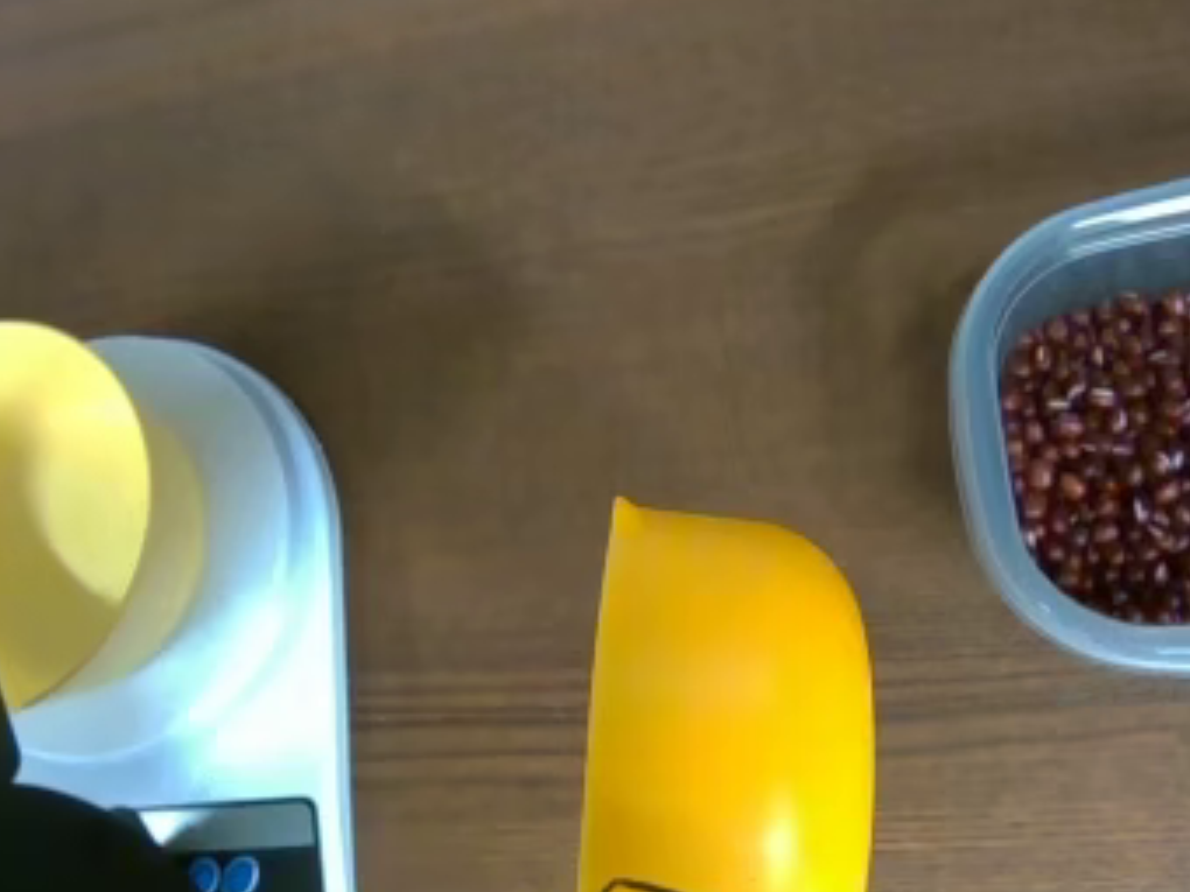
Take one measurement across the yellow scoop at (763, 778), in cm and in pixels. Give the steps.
Actual size ≈ 2.9 cm
Opposite edges: (590, 767), (869, 786)
Size in pixels = √((869 − 590)² + (786 − 767)²) = 280 px
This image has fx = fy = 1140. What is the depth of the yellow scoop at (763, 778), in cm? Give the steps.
Distance = focal length × actual size / size in pixels = 1140 × 2.9 / 280 = 11.8 cm
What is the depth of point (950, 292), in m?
0.36
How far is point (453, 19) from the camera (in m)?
0.42
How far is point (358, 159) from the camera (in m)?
0.42
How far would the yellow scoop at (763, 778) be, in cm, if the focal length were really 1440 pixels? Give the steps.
Distance = focal length × actual size / size in pixels = 1440 × 2.9 / 280 = 14.9 cm
